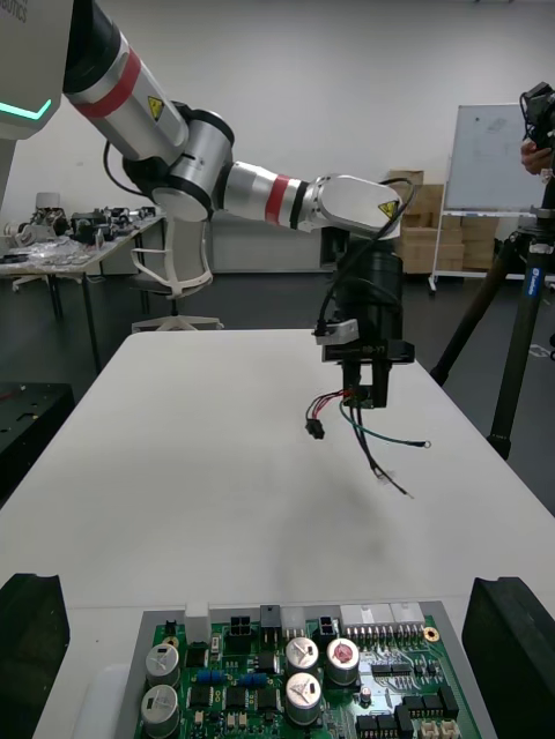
Query: With the board located at (301, 681) as zero, what's the depth of point (244, 229)?
Result: Point (244, 229) sits 4.65 m further back.
Query: Depth to point (64, 299), please.
Result: I'd estimate 4.40 m.
Query: From the camera's point of view, is point (475, 483) or point (165, 407) farther away?
Result: I'd go with point (165, 407).
Query: Please tell me the depth of point (502, 60) as seen from the camera.
Result: About 4.27 m from the camera.
Query: How far off is point (61, 390) from whoever took this picture?
Result: It's about 2.19 m away.
